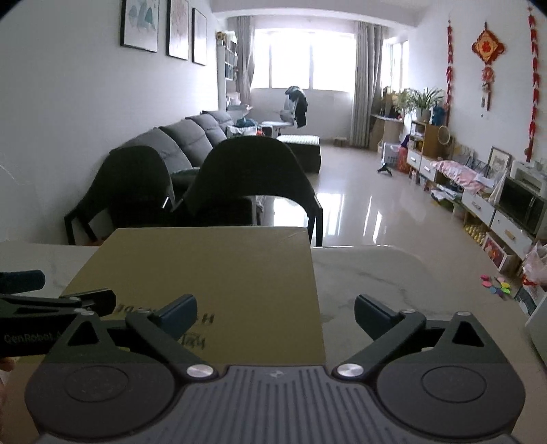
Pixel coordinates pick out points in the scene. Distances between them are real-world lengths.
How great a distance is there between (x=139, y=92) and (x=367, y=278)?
1743 millimetres

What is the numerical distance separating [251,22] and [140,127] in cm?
345.2

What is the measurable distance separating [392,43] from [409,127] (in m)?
1.785

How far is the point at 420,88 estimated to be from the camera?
107.07 inches

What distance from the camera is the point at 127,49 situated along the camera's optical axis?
1.033 meters

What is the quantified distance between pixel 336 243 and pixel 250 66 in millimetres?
3624

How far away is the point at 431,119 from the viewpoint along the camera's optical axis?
2429mm

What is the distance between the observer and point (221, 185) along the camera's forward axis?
98.1 cm

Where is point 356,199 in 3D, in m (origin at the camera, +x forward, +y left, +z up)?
(2.423, -0.785, 0.370)

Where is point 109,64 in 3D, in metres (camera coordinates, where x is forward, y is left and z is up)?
(0.928, 0.919, 0.949)

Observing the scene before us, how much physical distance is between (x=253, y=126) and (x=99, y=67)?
2223 mm

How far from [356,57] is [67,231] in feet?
15.022

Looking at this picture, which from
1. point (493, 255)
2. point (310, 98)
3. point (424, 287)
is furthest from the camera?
point (310, 98)

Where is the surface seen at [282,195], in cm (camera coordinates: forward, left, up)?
(101.1, -2.0, 16.6)

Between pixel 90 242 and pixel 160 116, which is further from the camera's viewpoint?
pixel 160 116

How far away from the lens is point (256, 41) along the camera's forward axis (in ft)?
11.393

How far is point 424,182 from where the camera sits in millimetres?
2692

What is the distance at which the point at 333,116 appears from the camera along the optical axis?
13.775 feet

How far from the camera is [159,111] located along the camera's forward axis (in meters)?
1.645

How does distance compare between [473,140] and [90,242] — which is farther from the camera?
[473,140]

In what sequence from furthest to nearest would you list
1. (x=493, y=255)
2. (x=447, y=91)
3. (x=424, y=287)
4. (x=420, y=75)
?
(x=420, y=75)
(x=447, y=91)
(x=493, y=255)
(x=424, y=287)

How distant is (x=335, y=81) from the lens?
3.837 m

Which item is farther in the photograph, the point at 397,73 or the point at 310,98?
the point at 310,98
